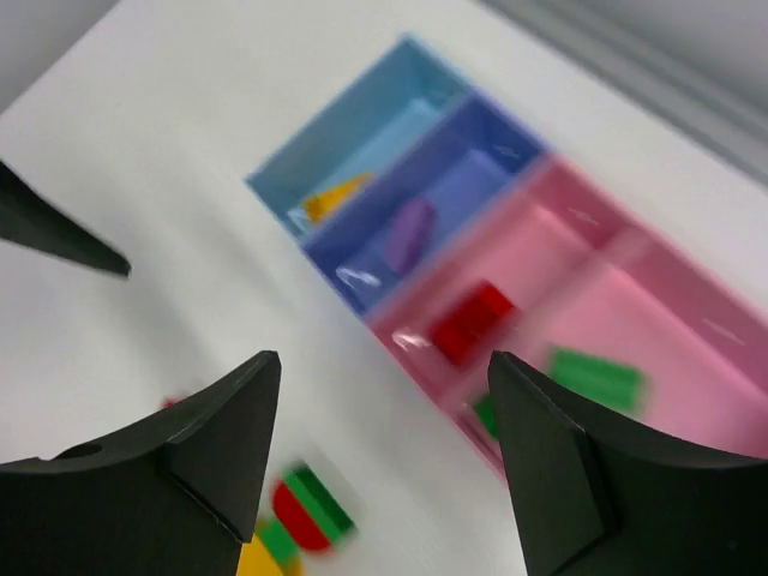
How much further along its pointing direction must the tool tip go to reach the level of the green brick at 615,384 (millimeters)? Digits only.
77

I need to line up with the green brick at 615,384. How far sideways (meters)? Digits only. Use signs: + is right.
+0.152

